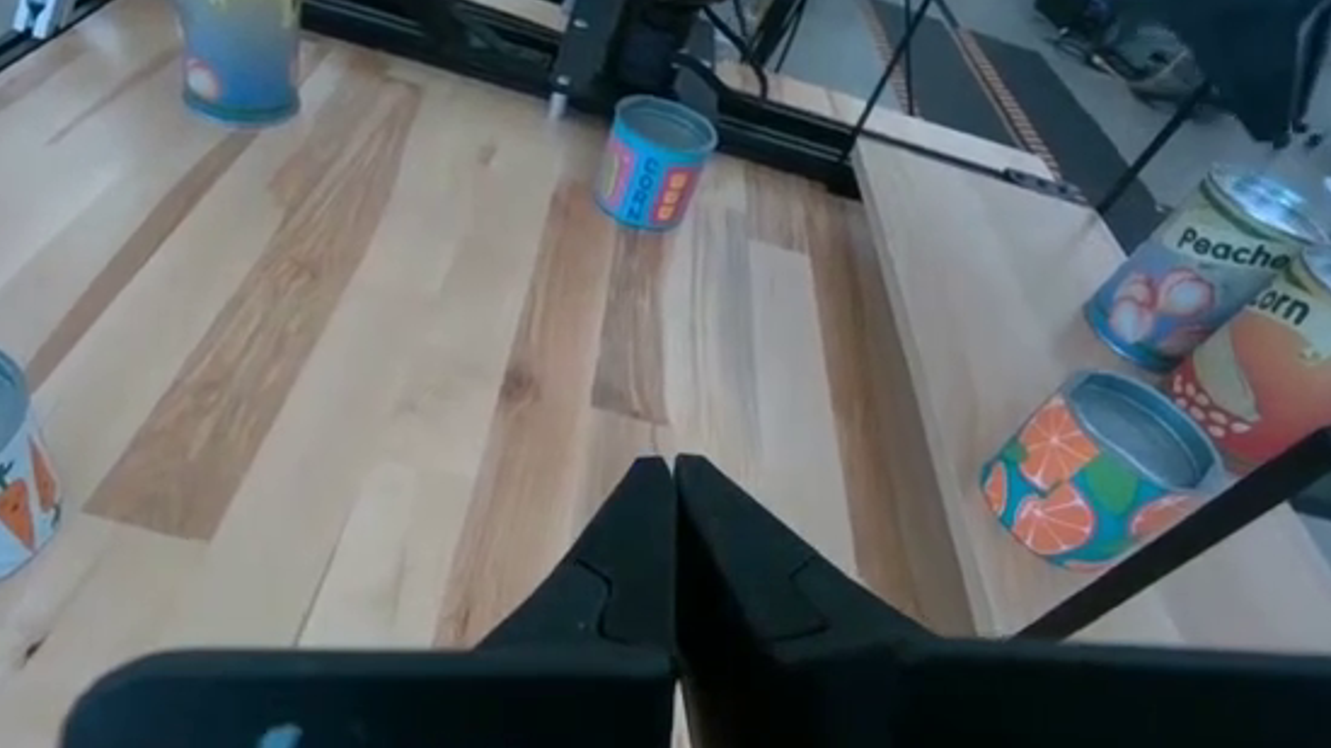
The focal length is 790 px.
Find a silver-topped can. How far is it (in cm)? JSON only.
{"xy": [1240, 231], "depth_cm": 41.0}
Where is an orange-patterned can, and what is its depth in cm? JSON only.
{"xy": [1262, 383], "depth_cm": 39.0}
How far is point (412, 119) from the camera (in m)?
0.531
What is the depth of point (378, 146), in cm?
49.9
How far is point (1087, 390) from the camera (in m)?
0.332
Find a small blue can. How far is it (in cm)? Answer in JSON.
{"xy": [664, 136], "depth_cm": 50.7}
